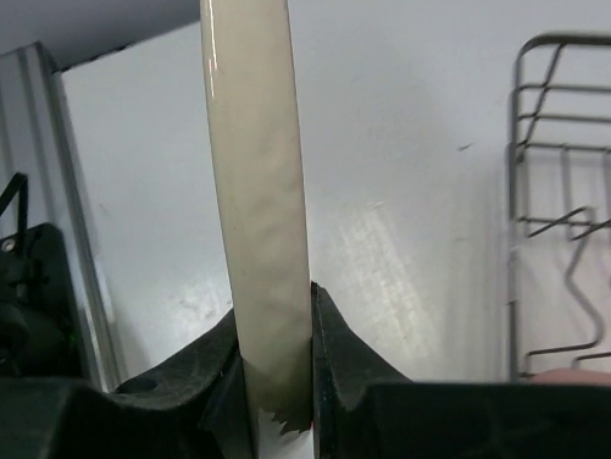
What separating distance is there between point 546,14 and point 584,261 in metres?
0.231

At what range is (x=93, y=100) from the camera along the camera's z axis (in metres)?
0.444

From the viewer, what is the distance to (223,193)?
0.089 m

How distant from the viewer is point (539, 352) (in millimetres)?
333

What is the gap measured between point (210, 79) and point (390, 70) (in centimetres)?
37.0

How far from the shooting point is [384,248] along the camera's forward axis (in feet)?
1.212

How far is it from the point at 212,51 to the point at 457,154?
0.339 metres

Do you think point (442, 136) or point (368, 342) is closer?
point (368, 342)

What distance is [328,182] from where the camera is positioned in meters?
0.392

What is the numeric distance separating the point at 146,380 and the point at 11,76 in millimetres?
490

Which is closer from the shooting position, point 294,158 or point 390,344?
point 294,158

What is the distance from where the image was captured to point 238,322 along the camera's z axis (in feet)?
0.318

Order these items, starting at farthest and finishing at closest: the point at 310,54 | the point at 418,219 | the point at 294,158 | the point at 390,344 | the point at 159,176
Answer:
the point at 310,54 → the point at 159,176 → the point at 418,219 → the point at 390,344 → the point at 294,158

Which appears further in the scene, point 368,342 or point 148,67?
point 148,67

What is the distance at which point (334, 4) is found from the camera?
45.6cm

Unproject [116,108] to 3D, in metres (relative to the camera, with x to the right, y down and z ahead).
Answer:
(-0.173, -0.111, 0.439)

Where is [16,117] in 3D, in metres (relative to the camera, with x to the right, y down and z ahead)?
(-0.267, -0.103, 0.440)

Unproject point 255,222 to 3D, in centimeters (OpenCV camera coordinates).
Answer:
(-0.9, -0.1, 8.9)

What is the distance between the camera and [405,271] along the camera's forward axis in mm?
362

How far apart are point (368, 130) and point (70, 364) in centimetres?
29.8

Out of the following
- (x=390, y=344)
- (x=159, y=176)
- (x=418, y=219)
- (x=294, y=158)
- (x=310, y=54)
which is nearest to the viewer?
(x=294, y=158)

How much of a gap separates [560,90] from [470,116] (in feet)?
0.258

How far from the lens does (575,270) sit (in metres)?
0.350
